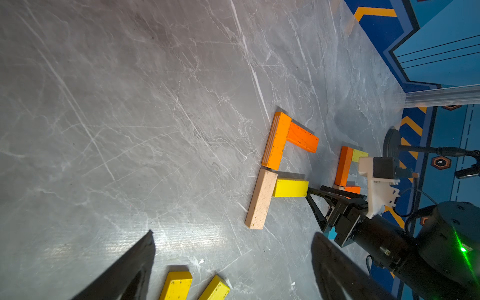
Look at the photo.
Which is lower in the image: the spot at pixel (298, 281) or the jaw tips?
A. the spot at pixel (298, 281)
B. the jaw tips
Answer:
A
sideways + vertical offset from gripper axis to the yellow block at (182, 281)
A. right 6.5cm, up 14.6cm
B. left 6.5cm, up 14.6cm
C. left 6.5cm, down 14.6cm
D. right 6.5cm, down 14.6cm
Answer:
C
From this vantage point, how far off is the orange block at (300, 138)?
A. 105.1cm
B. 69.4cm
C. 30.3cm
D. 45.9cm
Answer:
C
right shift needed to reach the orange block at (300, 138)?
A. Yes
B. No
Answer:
A
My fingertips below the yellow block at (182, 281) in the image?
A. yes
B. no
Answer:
B
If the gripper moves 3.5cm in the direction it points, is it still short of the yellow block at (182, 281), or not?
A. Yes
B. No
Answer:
A
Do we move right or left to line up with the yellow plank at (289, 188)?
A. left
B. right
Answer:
B
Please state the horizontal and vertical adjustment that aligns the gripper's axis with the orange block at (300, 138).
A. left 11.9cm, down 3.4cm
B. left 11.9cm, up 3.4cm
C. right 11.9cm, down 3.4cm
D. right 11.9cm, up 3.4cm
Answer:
C
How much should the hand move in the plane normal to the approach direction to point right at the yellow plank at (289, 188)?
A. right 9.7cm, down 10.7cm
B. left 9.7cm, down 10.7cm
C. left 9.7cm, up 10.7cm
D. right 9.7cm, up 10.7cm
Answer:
A
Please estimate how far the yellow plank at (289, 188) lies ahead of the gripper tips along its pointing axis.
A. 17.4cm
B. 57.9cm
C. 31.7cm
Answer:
A
